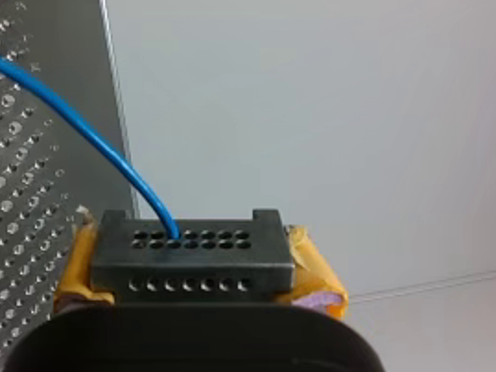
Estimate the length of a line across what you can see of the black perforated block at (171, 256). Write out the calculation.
True size ≈ 4.0 cm
Edges: (93, 256), (290, 256)
Apparent size = 290 - 93 = 197 px
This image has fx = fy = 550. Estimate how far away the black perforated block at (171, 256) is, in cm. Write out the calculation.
Depth = focal length × true size / apparent size = 550 × 4.0 / 197 = 11.2 cm
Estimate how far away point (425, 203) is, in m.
1.291
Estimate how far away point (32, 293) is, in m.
0.452
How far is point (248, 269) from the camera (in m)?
0.110
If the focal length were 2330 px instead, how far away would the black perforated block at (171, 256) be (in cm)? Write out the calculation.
Depth = focal length × true size / apparent size = 2330 × 4.0 / 197 = 47.3 cm
